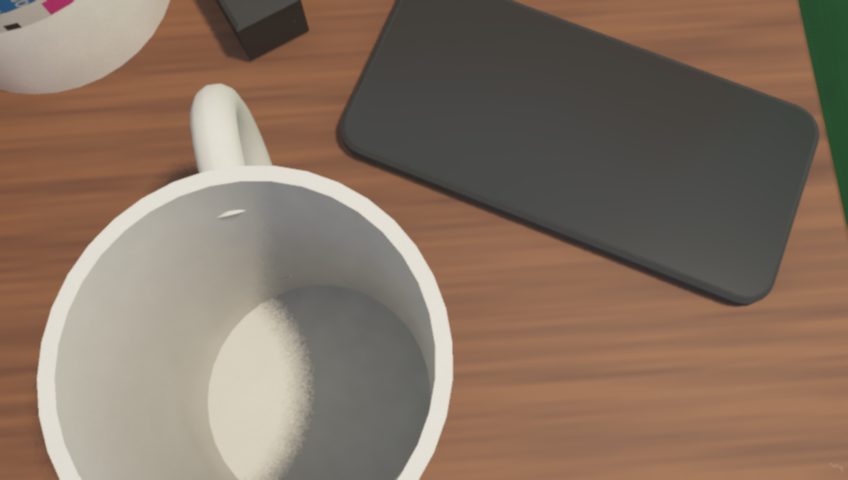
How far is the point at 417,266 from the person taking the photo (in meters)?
0.145

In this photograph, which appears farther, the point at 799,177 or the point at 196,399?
the point at 799,177

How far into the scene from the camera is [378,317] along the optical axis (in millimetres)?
246

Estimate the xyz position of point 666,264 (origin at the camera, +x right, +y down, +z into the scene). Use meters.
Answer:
(0.075, 0.008, 0.246)

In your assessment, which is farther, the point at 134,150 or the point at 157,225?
the point at 134,150

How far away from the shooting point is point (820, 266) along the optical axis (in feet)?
0.834

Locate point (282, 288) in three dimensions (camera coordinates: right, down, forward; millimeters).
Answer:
(-43, 15, 242)

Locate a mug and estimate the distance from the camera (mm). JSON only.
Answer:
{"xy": [246, 330], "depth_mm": 245}

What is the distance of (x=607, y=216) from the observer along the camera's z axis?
0.819 ft

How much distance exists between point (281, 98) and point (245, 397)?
0.327 ft

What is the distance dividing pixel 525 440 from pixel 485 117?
0.102m

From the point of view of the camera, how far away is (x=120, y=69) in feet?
0.888

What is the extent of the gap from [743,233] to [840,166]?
2.296 feet

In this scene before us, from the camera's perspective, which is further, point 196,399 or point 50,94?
point 50,94

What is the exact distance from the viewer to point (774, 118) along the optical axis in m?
0.258

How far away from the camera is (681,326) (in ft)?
0.819

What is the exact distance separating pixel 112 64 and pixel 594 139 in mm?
162

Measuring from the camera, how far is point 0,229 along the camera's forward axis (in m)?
0.257
